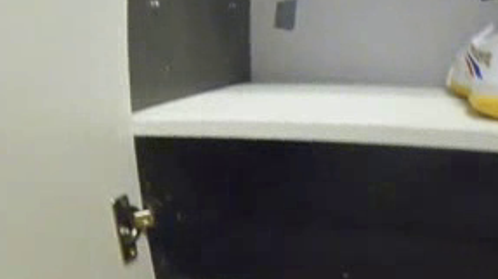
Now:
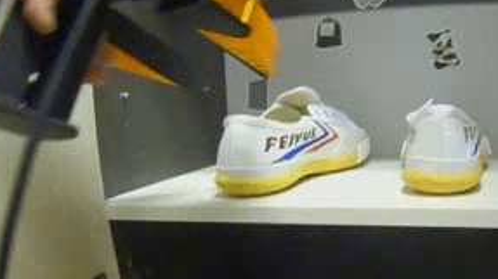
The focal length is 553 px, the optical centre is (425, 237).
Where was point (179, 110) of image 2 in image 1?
[203, 24]
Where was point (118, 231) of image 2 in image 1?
[143, 148]
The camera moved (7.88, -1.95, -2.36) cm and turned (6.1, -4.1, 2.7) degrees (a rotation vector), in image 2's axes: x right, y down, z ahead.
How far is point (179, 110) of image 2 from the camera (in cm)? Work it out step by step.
Same point in image 1: (203, 24)
Lens distortion: too large to triangulate
Depth by eye ≈ 58.1 cm
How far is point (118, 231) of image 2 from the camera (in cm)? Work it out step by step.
Same point in image 1: (143, 148)
Lens distortion: too large to triangulate
Depth by eye ≈ 47.6 cm
